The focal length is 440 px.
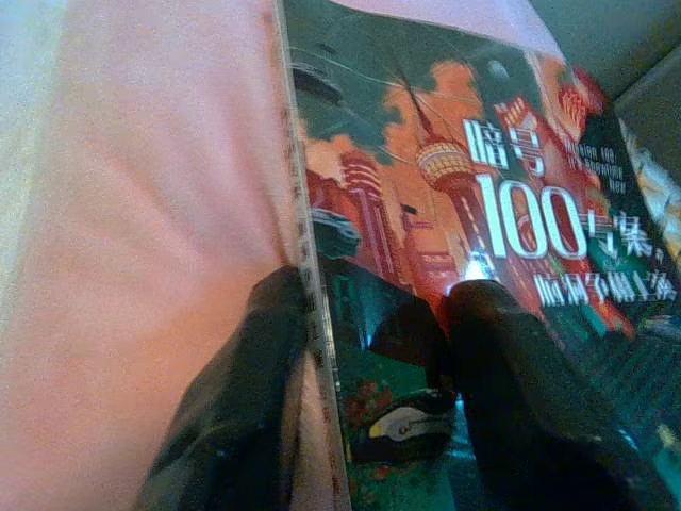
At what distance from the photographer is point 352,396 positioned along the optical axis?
0.281 ft

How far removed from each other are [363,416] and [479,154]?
8.6cm

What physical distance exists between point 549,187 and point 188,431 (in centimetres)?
12.7

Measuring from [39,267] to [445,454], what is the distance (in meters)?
0.093

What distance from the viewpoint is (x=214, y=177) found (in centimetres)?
10.8

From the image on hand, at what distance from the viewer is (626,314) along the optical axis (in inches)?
5.14

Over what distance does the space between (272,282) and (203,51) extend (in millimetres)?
76

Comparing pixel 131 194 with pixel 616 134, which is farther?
pixel 616 134

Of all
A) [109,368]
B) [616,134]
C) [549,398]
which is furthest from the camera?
[616,134]

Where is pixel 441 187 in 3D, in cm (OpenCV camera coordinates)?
(2.6, -2.0, 11.8)

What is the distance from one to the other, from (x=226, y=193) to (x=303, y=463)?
0.065 meters

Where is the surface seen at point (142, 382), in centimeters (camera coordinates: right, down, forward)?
(-4.0, 2.4, 8.5)

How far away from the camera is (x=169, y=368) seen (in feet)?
0.286

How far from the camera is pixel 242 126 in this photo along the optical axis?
0.374 feet

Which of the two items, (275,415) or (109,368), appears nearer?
(275,415)

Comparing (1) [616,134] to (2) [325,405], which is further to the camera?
(1) [616,134]

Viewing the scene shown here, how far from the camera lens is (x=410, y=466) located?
85 mm

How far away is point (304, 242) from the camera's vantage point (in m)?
0.098

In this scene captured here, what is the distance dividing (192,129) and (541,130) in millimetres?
114

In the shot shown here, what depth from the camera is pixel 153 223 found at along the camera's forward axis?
99 millimetres

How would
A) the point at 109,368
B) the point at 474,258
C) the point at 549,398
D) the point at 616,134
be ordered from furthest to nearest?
the point at 616,134
the point at 474,258
the point at 109,368
the point at 549,398

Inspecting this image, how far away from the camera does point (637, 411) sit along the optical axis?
0.116 metres

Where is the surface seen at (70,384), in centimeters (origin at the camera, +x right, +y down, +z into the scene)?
(-5.2, 2.4, 8.1)
